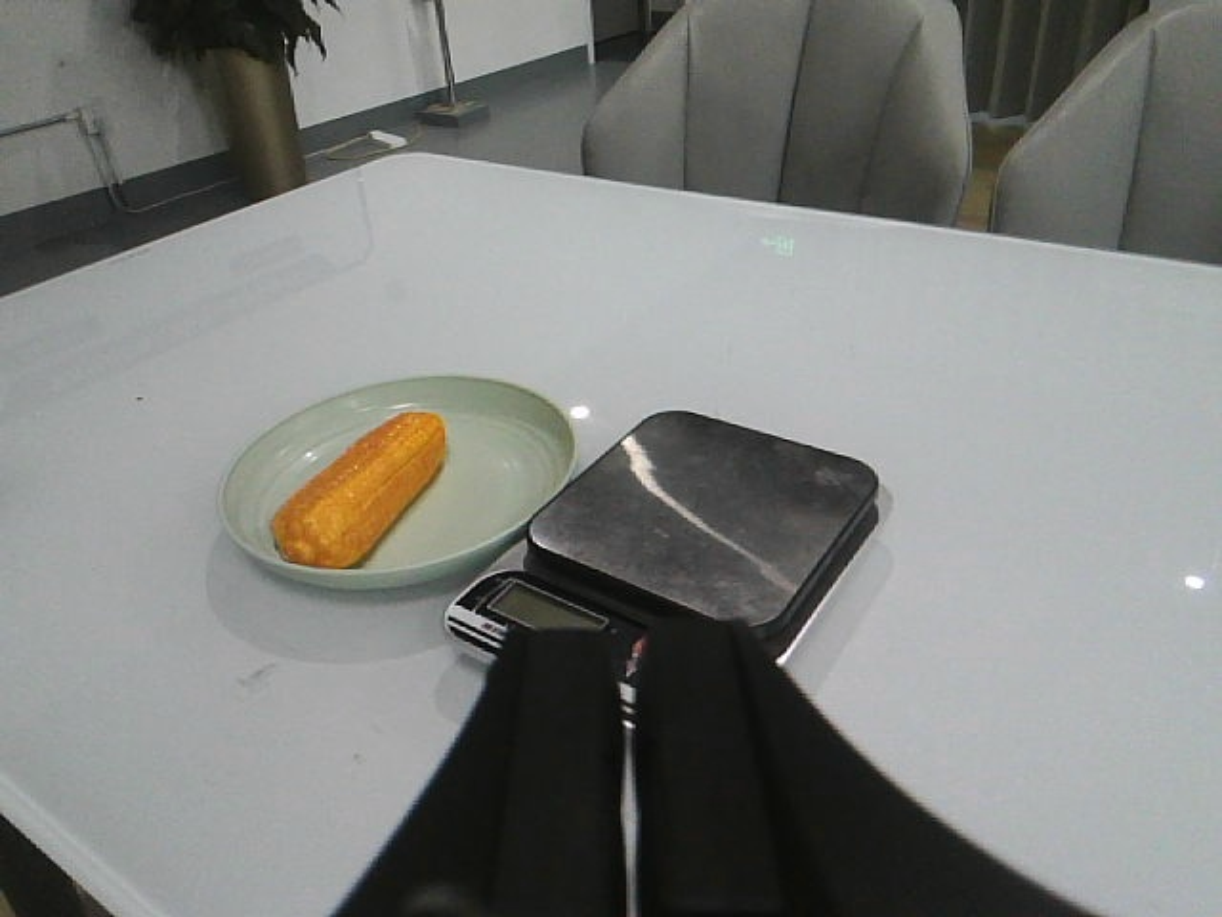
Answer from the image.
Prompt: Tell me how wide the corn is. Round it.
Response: 5 cm

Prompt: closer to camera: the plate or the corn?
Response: The corn

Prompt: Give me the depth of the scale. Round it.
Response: 45 cm

